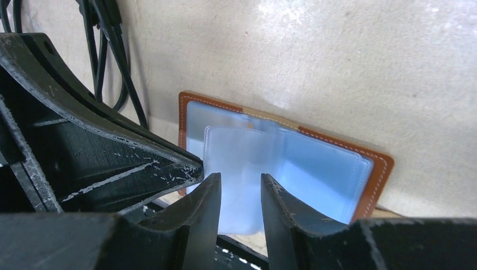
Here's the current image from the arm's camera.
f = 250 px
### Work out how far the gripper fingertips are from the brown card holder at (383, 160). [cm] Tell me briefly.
Around 8.7 centimetres, I'd say.

